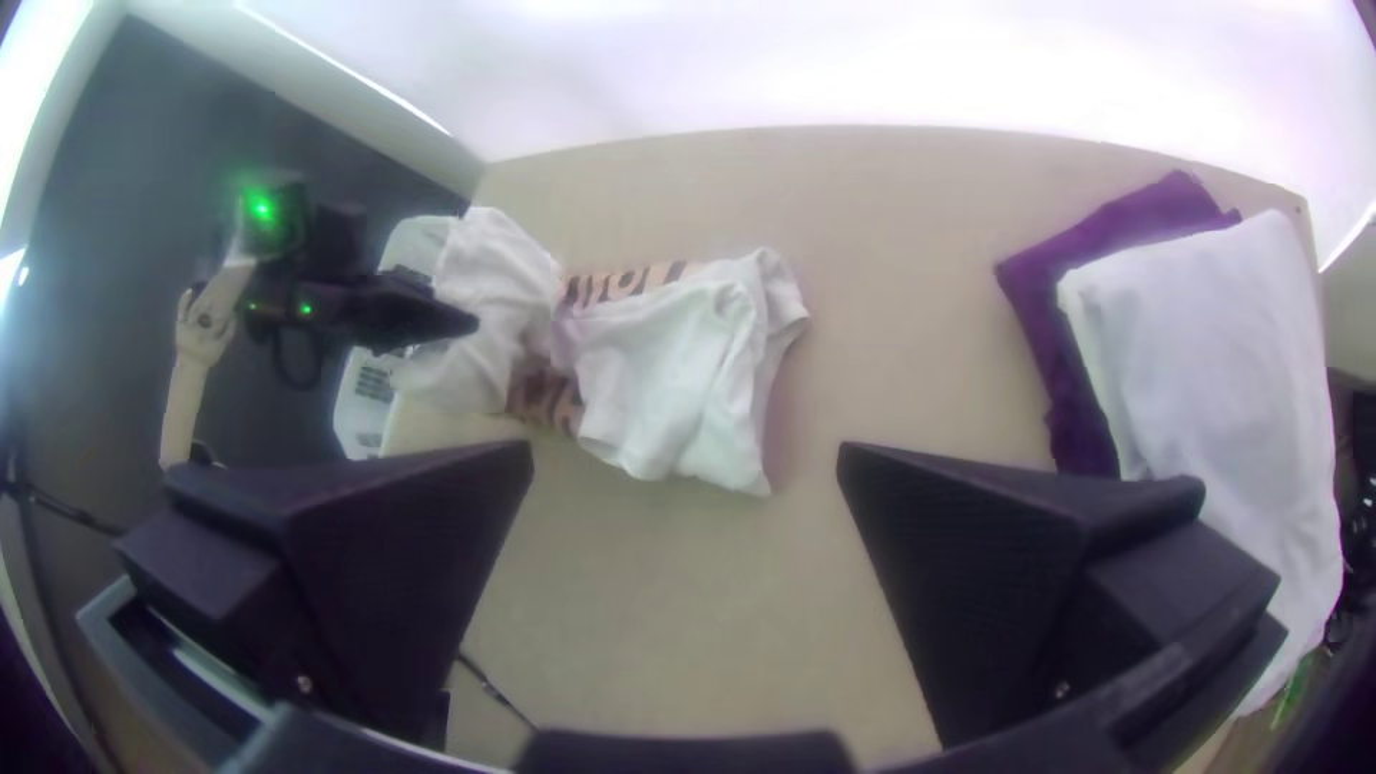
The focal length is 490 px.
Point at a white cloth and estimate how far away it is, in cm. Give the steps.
Location: (671, 350)
Endpoints: (659, 477), (686, 277)
Apparent size = √((686 − 659)² + (477 − 277)²) = 202 px
Physical size ≈ 18.0 cm
Distance = focal length × physical size / apparent size = 490 × 18.0 / 202 = 43.7 cm
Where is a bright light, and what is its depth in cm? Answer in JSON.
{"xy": [432, 122], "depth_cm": 106.3}
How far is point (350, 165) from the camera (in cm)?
135.1
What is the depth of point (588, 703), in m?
0.408
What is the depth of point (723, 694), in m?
0.345
